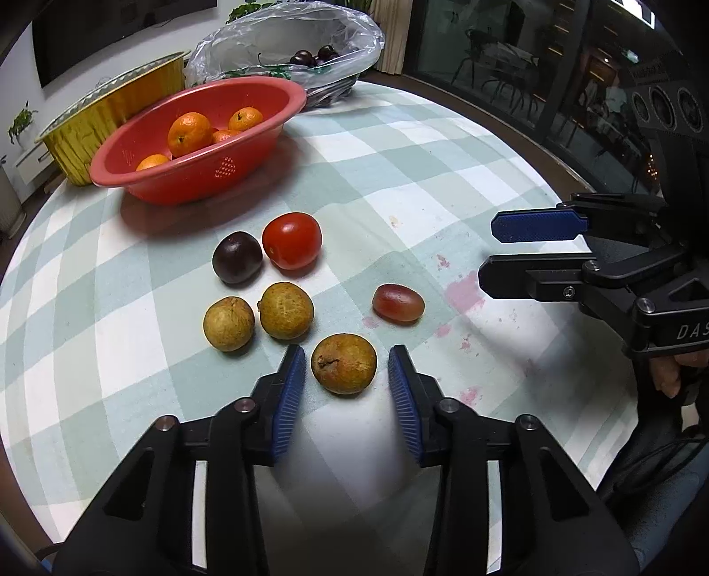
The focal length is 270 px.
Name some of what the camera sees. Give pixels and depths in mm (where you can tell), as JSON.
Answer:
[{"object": "dark purple fruit", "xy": [237, 258], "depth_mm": 136}, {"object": "gold foil pan", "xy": [106, 114]}, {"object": "red grape", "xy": [396, 301], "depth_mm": 135}, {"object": "red colander", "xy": [199, 178], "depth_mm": 153}, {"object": "tomato", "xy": [291, 240], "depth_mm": 139}]

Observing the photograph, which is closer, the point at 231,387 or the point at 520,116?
the point at 231,387

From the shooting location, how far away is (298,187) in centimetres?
19.8

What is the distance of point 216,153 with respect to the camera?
131mm

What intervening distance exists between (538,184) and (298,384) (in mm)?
320

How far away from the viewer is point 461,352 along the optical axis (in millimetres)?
135

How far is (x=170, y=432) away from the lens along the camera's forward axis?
0.060m

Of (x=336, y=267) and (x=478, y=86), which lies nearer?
(x=336, y=267)

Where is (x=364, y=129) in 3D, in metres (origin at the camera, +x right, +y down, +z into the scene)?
(0.020, -0.168, 0.264)

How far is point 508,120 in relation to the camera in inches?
61.52

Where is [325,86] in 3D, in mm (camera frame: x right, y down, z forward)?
(-24, -232, 260)

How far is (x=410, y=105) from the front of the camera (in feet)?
1.073

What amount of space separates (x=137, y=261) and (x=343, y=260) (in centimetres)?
14.6

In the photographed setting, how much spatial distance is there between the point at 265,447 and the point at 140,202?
0.236m

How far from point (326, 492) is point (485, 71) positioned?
2.878 metres

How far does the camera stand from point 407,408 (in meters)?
0.086

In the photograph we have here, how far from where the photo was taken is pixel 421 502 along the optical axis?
9.2cm

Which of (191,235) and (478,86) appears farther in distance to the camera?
(478,86)
